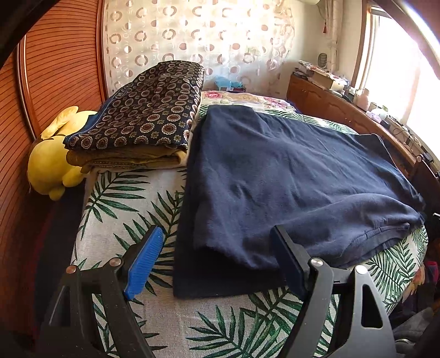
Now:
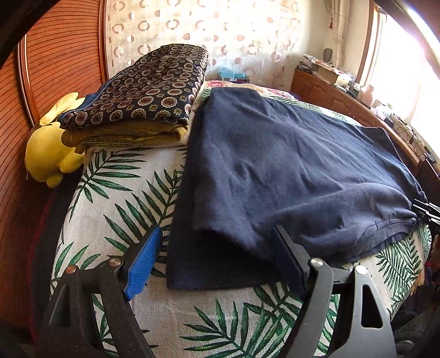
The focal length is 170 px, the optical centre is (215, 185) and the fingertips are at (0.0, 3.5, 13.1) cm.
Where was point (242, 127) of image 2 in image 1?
[237, 147]
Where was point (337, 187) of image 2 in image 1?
[326, 201]
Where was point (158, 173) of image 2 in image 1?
[161, 194]
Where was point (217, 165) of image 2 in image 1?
[214, 187]
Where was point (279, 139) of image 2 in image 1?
[272, 157]
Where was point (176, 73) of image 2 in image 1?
[174, 95]
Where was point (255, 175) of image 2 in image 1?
[249, 195]
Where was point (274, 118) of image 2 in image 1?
[267, 135]
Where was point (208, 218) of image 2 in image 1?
[206, 237]
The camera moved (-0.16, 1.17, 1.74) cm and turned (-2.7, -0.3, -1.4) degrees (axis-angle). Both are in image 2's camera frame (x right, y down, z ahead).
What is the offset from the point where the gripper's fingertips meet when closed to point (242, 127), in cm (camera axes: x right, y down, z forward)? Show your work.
In image 1: (237, 147)
Lens distortion: too large to triangulate
Depth by eye: about 18.9 cm
Right of the camera: about 3.2 cm
Down from the camera: about -6.8 cm
From the fingertips = (right, down, depth) - fingertips = (3.2, -6.8, 18.9) - (0.0, 3.5, 13.1) = (3.2, -10.3, 5.8) cm
Between the fingers? no
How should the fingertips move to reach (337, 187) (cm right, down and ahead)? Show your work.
In image 1: (326, 201)
Lens distortion: too large to triangulate
Depth by eye: about 14.9 cm
Right of the camera: about 13.0 cm
Down from the camera: about 0.2 cm
From the fingertips = (right, down, depth) - fingertips = (13.0, 0.2, 14.9) - (0.0, 3.5, 13.1) = (13.0, -3.3, 1.8) cm
Between the fingers? no
